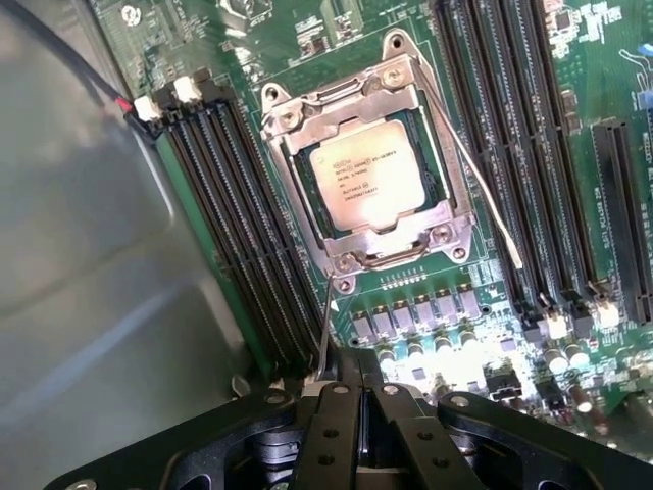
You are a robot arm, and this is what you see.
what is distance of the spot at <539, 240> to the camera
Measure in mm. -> About 176 millimeters
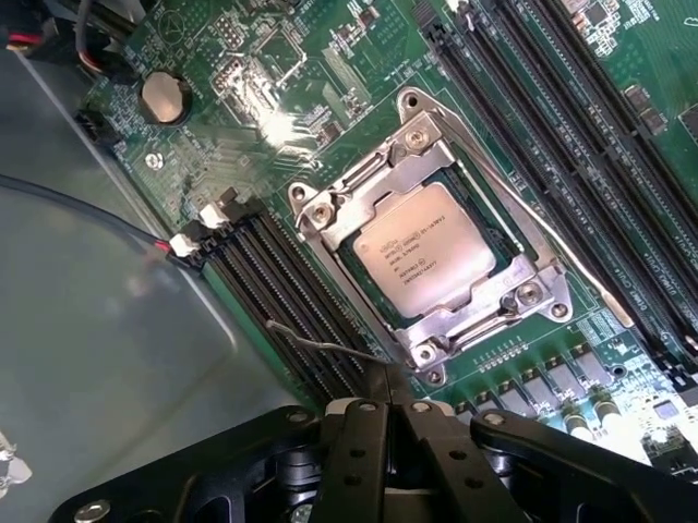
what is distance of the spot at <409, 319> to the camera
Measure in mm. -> About 172 millimeters
